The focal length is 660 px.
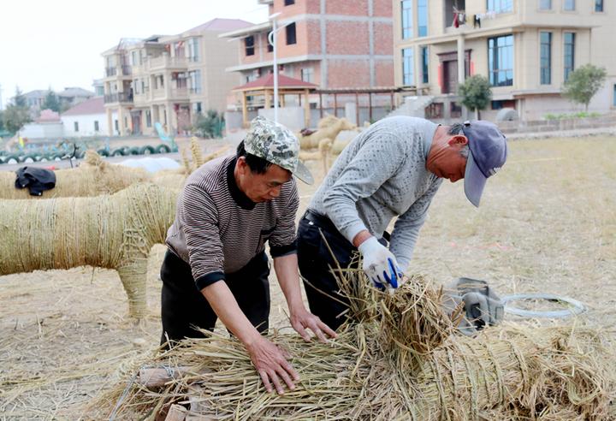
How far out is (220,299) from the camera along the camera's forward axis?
7.80 ft

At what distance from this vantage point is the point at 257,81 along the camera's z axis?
98.2 ft

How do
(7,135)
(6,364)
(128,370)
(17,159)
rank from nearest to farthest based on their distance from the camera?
(128,370) → (6,364) → (17,159) → (7,135)

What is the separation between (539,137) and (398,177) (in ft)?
66.1

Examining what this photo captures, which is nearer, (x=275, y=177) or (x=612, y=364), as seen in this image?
(x=275, y=177)

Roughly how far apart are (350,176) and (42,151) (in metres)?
20.4

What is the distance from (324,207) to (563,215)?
6.80 metres

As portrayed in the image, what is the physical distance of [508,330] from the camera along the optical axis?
3021 millimetres

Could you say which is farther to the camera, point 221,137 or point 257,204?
point 221,137

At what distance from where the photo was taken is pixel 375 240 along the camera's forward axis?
2527mm

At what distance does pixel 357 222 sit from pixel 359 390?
659 millimetres

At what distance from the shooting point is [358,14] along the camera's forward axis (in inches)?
1476

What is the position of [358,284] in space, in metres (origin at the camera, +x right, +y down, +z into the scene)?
(0.20, 0.30, 2.67)

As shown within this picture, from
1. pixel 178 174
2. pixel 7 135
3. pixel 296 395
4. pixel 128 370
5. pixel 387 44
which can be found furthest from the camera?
pixel 7 135

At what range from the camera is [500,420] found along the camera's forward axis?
2564 mm

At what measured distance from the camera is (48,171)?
646cm

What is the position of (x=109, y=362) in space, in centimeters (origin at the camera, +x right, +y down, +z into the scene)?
(-132, 101, 442)

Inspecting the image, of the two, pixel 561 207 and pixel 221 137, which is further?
pixel 221 137

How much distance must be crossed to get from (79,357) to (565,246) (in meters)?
5.00

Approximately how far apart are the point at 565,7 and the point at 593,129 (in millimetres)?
8660

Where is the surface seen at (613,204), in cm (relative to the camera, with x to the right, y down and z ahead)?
(428, -9, 926)

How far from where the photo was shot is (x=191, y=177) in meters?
2.68

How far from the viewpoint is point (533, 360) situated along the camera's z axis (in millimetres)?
2764
